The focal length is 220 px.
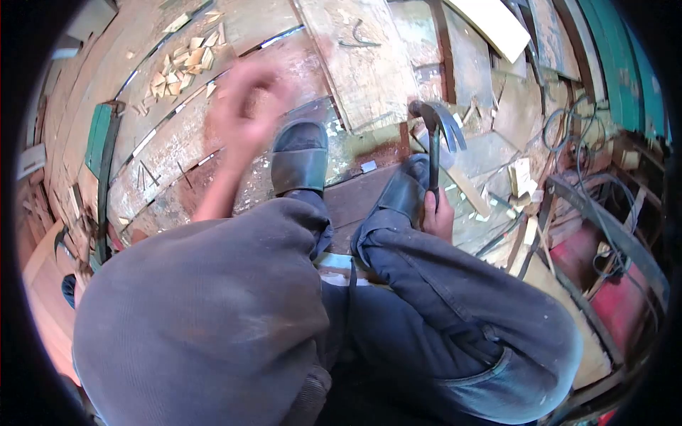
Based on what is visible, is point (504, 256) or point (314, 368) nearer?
point (314, 368)

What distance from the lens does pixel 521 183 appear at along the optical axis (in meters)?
0.475

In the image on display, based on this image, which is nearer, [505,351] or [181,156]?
[505,351]

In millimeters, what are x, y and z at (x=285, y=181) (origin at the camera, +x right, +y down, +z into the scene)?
(-116, -51, 386)

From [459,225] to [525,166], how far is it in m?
0.268

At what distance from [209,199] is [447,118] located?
33.0cm

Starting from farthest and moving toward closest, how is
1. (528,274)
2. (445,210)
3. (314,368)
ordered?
(528,274), (445,210), (314,368)

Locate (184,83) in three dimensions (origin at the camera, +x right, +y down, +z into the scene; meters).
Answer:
(-0.340, -0.260, 0.294)

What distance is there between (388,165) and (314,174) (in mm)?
159

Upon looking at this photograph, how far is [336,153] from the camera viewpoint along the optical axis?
0.427 meters

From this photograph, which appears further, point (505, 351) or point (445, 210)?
point (445, 210)

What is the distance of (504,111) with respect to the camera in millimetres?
387

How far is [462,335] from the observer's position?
165 mm

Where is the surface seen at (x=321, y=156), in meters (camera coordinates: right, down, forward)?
(-0.052, -0.099, 0.396)

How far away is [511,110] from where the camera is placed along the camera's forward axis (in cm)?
38.6

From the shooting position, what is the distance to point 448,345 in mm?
169

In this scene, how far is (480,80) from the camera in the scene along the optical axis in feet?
1.005

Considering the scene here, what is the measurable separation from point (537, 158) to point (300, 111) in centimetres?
67.4

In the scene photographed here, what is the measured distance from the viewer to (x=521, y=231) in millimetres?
603

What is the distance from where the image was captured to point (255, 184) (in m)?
0.444

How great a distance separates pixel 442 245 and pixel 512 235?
0.622m

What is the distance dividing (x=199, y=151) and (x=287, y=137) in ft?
0.717

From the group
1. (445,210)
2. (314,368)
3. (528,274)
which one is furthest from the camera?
(528,274)
